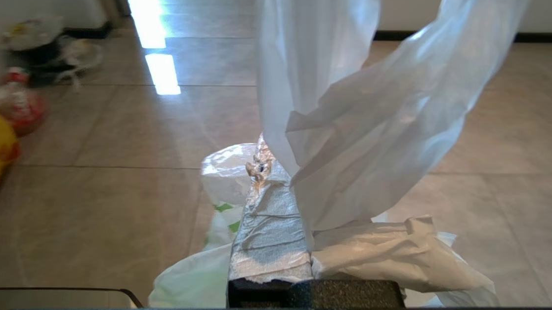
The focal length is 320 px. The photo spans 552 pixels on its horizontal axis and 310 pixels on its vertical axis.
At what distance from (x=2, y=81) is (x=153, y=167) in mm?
732

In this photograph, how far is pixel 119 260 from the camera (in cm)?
77.5

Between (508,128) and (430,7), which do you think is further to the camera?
(430,7)

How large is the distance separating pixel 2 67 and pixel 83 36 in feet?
1.418

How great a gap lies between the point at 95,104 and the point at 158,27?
24.23 inches

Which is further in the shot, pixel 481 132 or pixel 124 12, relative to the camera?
pixel 124 12

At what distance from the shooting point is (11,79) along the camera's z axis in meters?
1.124

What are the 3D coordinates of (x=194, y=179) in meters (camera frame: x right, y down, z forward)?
(-0.242, 0.073, 0.938)

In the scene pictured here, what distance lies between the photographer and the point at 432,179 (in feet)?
3.170

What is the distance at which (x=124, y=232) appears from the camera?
0.823 m

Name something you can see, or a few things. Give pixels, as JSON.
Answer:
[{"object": "trash bag", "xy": [360, 116]}]

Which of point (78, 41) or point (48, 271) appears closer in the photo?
point (48, 271)

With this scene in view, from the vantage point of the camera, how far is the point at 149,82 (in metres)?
1.256

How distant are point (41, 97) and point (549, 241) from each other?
5.594ft

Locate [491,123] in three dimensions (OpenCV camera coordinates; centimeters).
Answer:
(77.4, -11.5, 115.2)

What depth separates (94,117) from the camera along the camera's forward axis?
1115mm

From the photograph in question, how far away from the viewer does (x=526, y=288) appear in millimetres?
766

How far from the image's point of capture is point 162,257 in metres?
0.784
